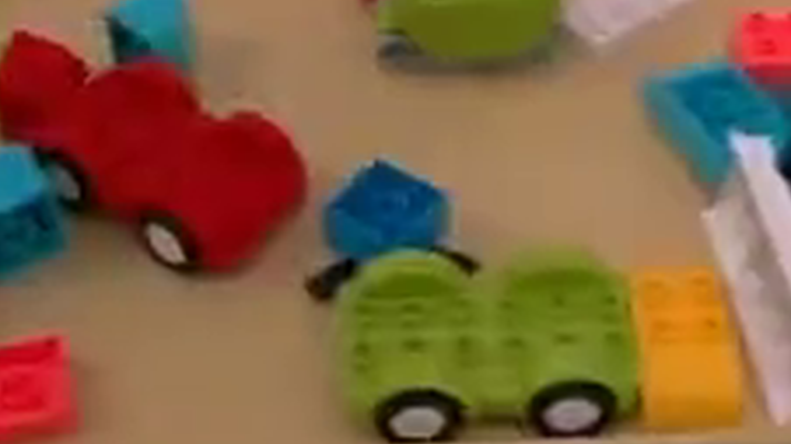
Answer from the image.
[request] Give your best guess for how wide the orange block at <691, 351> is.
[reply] Probably around 34mm.
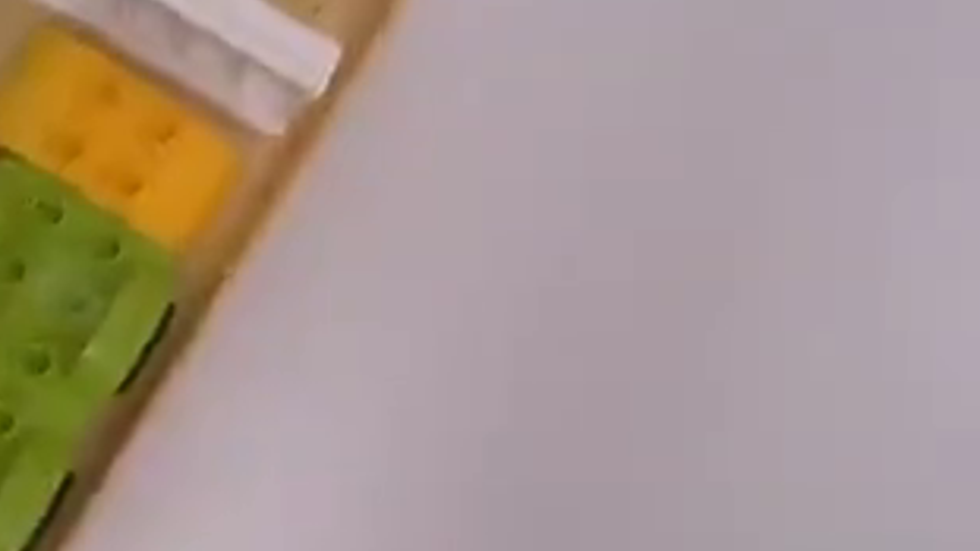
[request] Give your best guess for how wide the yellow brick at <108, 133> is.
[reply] Probably around 33mm.
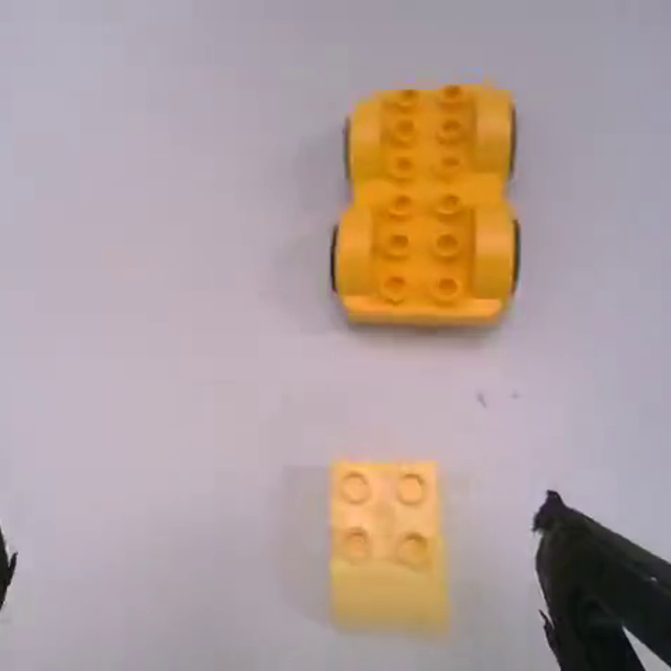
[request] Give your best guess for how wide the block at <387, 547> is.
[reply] Probably around 32mm.
